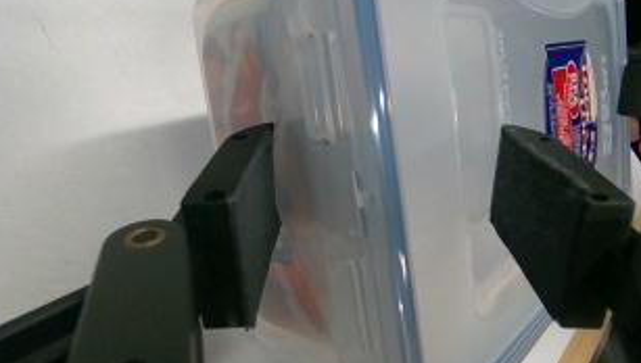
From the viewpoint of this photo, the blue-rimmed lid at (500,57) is 6 in away.
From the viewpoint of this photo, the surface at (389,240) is 4 in away.
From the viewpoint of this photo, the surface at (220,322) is 3 in away.
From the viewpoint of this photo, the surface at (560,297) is 3 in away.
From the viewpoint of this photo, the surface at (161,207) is 6 in away.
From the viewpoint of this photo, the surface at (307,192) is 4 in away.
